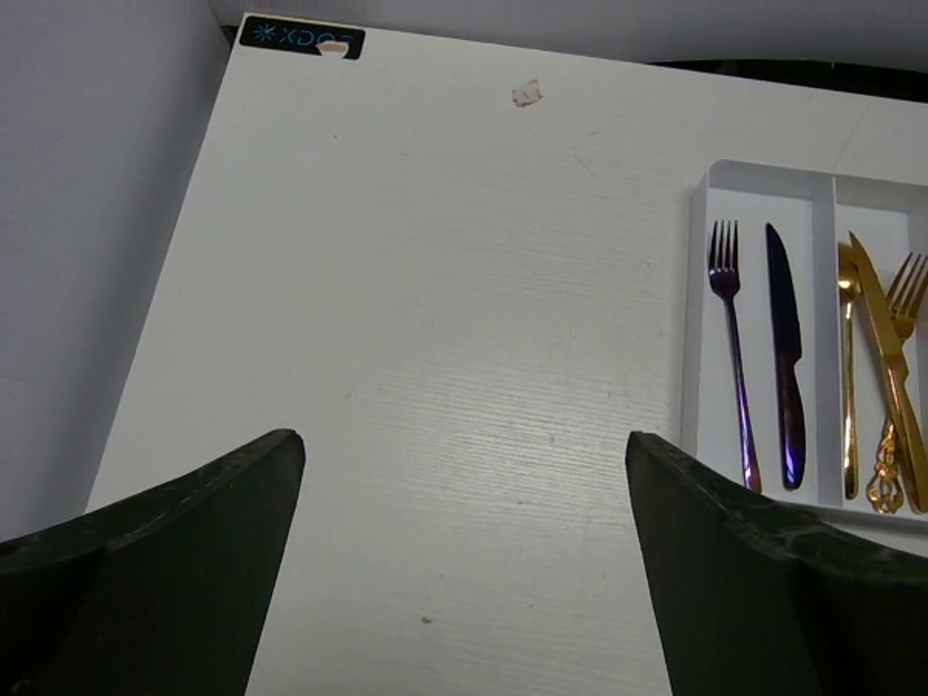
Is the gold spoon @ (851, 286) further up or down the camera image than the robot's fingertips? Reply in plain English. In the camera image, the gold spoon @ (851, 286) appears further up.
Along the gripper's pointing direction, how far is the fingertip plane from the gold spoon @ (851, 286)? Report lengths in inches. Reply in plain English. Projected onto the approach axis, the distance from the fingertips to the gold spoon @ (851, 286) comes to 10.8 in.
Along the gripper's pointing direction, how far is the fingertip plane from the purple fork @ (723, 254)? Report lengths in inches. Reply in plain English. Projected onto the approach axis, the distance from the fingertips to the purple fork @ (723, 254) comes to 12.0 in.
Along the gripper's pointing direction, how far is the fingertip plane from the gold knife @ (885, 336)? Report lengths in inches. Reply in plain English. Projected onto the approach axis, the distance from the fingertips to the gold knife @ (885, 336) comes to 9.3 in.
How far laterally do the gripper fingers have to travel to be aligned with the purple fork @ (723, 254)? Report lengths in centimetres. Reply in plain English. To be in line with the purple fork @ (723, 254), the fingertips should slide 19.6 cm right.
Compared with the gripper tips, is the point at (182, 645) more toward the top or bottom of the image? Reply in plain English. The point at (182, 645) is closer to the bottom edge than the gripper tips.
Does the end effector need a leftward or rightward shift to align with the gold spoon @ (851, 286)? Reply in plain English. Aligning the TCP with the gold spoon @ (851, 286) requires a shift to the right.
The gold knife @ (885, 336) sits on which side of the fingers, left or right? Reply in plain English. Measured against the claw, the gold knife @ (885, 336) lies right.
